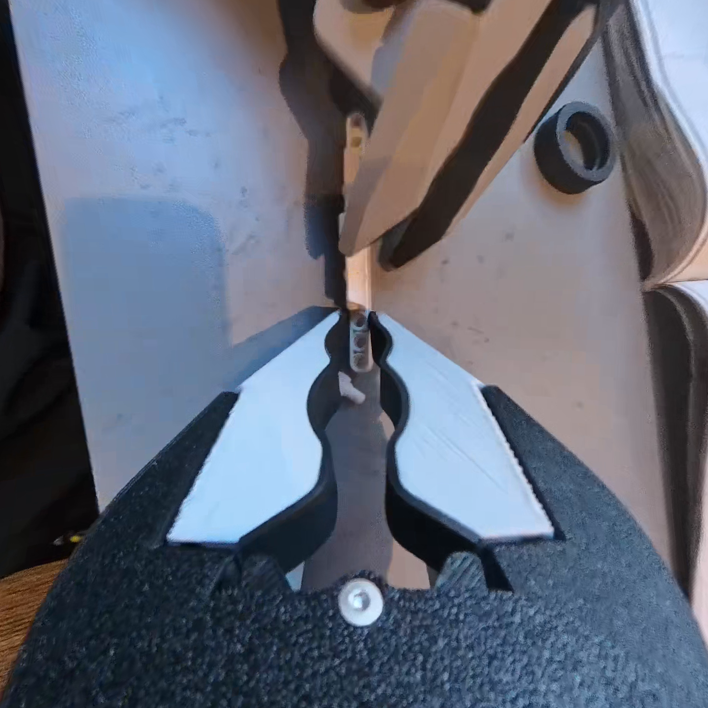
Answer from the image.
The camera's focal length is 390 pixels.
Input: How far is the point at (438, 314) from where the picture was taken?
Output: ~17.2 centimetres
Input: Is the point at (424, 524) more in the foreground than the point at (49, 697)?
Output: No
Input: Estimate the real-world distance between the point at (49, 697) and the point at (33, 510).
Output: ~21.5 centimetres
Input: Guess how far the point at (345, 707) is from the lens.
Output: ~4.2 centimetres
